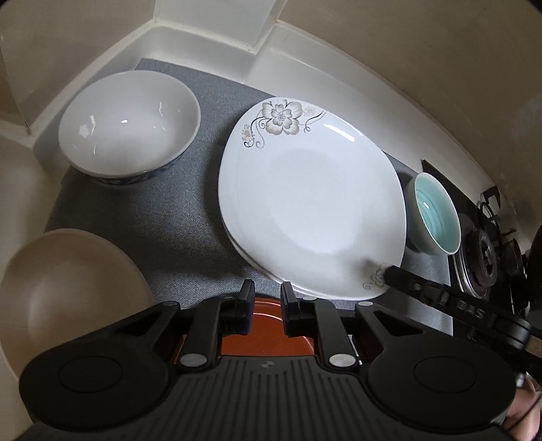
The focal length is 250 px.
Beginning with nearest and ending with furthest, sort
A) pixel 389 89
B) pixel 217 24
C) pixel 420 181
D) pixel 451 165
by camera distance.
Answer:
pixel 217 24 → pixel 420 181 → pixel 389 89 → pixel 451 165

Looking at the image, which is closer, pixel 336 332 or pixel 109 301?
pixel 336 332

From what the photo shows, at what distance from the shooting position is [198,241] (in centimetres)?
20.9

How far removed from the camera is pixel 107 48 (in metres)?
0.178

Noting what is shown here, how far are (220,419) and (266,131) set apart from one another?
0.833ft

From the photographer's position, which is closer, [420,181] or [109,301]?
[109,301]

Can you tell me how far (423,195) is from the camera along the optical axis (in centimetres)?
33.5

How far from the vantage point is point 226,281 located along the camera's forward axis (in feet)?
0.678

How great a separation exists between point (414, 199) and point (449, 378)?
0.281 m

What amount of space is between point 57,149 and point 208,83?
0.618 feet

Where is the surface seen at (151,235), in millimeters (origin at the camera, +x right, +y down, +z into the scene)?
(-96, 5, 195)

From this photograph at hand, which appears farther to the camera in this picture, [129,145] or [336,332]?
[129,145]

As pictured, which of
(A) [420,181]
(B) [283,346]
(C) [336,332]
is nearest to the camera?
(C) [336,332]

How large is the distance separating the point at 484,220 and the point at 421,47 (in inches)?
17.89

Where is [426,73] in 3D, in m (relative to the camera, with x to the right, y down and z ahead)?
(0.293, -0.289, 0.341)

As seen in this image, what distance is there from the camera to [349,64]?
1.220ft

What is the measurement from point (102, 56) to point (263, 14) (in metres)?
0.186

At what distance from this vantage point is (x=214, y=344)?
6.9 centimetres

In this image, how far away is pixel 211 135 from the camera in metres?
0.250

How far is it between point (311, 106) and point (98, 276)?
0.897 ft

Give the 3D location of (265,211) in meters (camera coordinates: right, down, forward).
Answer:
(-0.003, -0.015, 0.235)

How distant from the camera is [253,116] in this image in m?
0.239

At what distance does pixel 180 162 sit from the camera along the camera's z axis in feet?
0.742
